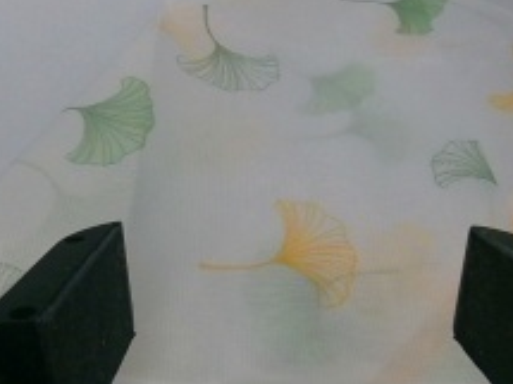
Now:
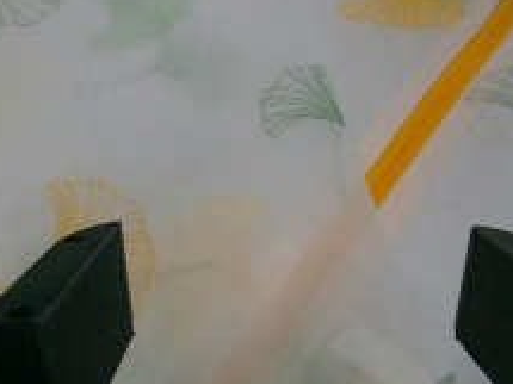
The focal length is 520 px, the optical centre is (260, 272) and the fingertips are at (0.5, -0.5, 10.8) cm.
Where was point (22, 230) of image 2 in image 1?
[261, 230]
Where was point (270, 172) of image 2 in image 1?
[440, 212]
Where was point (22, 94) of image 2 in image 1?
[258, 138]
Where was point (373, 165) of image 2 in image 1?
out of view
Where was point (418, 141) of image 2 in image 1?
out of view
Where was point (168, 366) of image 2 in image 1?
[369, 336]
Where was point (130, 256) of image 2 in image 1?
[336, 258]
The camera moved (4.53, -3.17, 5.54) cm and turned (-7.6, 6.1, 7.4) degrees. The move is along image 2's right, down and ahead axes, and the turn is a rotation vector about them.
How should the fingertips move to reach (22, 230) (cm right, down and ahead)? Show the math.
Match in image 1: (261, 230)
Lens distortion: small
Without the rotation = (261, 230) rotated by (7.6, -6.1, -7.4) degrees = (195, 163)
Parallax in x = 195 - 22 = 173 px
Pixels from centre = 195 - 260 = -65 px
Depth = (focal length · move right - pixels from centre · move ahead) / parallax = (520 · 4.53 - (-65) · 5.54) / 173 = (2355.6 - (-360.1)) / 173 = 2715.7 / 173 = 15.7 cm
Right of the camera = (x - centre x) · depth / focal length = (22 - 260) · 15.7 / 520 = -7.2 cm
Down from the camera = (y - centre y) · depth / focal length = (230 - 272) · 15.7 / 520 = -1.3 cm
Offset = (right, down, depth) - fingertips = (-7.2, -1.3, 15.7) - (0.5, -0.5, 10.8) = (-7.7, -0.8, 4.9) cm
Between the fingers? no
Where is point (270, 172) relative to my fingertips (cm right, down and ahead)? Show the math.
Match in image 1: (440, 212)
Lens distortion: small
Without the rotation = (440, 212) rotated by (7.6, -6.1, -7.4) degrees = (370, 124)
Parallax in x = 370 - 270 = 100 px
Pixels from centre = 370 - 260 = 110 px
Depth = (focal length · move right - pixels from centre · move ahead) / parallax = (520 · 4.53 - 110 · 5.54) / 100 = (2355.6 - 609.4) / 100 = 1746.2 / 100 = 17.5 cm
Right of the camera = (x - centre x) · depth / focal length = (270 - 260) · 17.5 / 520 = 0.3 cm
Down from the camera = (y - centre y) · depth / focal length = (172 - 272) · 17.5 / 520 = -3.4 cm
Offset = (right, down, depth) - fingertips = (0.3, -3.4, 17.5) - (0.5, -0.5, 10.8) = (-0.2, -2.9, 6.7) cm
Between the fingers? no
